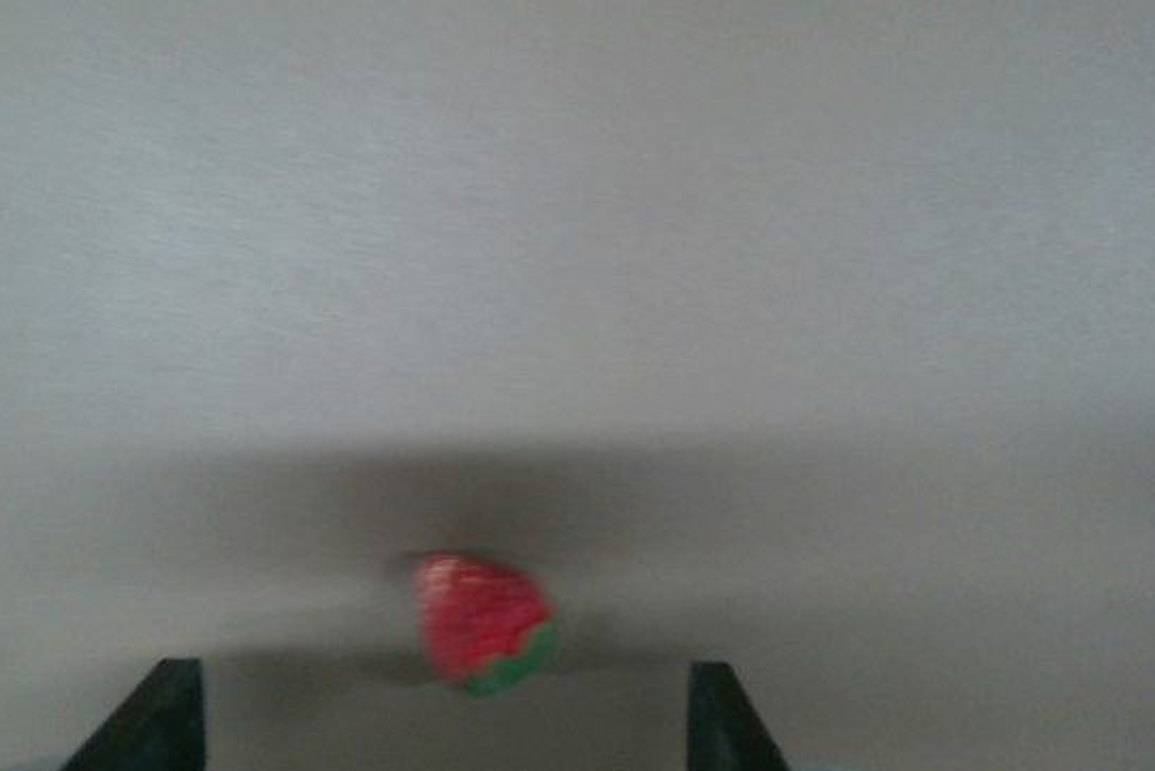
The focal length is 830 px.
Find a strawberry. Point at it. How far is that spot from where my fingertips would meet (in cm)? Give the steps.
Where the fingertips would meet: pixel (448, 680), depth ~ 16.4 cm
Strawberry: pixel (485, 624), depth ~ 19.5 cm
Forward = object depth - fingertip depth = 19.5 - 16.4 = 3.1 cm
Right of the fingertips ~ 0.7 cm
Down from the fingertips ~ -0.2 cm
Total distance = sqrt(forward**2 + right**2 + down**2) = sqrt(3.1**2 + 0.7**2 + (-0.2)**2) = 3.2 cm
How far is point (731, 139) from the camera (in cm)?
22.7
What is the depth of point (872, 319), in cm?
23.3
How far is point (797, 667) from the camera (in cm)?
23.0
